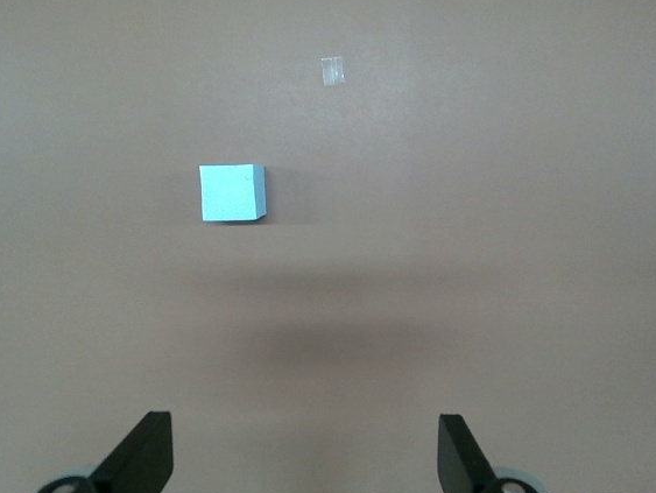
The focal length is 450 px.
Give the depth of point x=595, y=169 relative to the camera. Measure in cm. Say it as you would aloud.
fifty-two centimetres
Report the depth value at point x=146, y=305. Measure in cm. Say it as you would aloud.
fifty-eight centimetres
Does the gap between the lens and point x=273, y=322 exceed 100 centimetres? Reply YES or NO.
NO
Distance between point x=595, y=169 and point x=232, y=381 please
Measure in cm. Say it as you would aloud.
fifty-two centimetres
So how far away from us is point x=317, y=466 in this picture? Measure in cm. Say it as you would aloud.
sixty centimetres
